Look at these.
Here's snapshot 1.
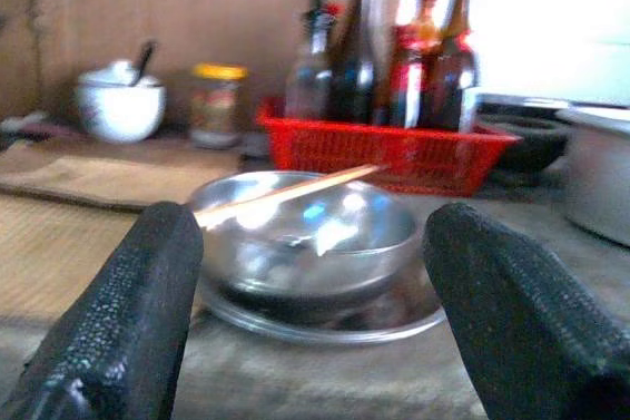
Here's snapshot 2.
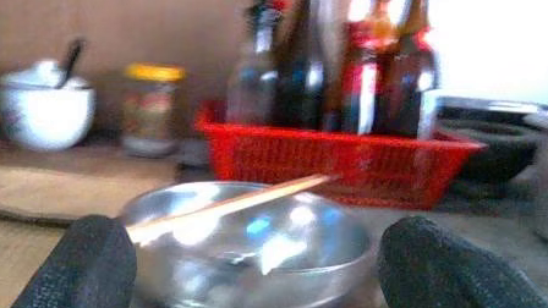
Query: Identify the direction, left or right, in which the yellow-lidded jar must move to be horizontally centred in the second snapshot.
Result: right
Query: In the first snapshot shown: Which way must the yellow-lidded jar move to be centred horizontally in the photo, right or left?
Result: right
